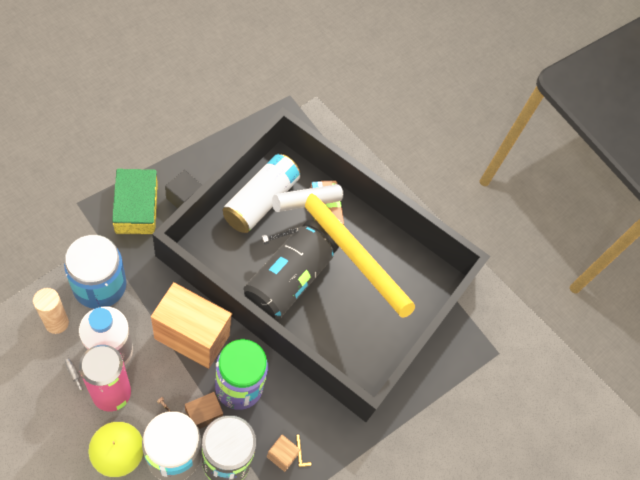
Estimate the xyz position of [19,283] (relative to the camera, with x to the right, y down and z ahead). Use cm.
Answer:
(-72.4, 10.5, 191.9)

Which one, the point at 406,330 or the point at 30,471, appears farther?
the point at 406,330

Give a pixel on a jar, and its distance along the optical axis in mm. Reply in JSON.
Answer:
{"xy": [291, 269], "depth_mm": 1145}

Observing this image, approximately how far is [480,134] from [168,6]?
993mm

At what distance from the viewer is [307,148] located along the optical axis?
1.28 meters

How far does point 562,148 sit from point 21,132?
1.51 m

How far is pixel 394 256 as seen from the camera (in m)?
1.25

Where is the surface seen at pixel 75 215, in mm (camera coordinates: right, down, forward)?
(-620, -62, 2018)

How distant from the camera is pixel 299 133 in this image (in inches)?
49.93

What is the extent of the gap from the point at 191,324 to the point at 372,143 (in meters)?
1.27

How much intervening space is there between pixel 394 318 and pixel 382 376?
0.09 metres

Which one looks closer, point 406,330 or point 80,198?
point 406,330

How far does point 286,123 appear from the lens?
4.172 feet

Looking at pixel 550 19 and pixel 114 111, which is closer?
pixel 114 111

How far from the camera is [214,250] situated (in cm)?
121.9

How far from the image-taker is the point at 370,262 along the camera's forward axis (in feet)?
3.58

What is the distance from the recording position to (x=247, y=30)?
235.8 cm

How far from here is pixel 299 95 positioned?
2.28 metres
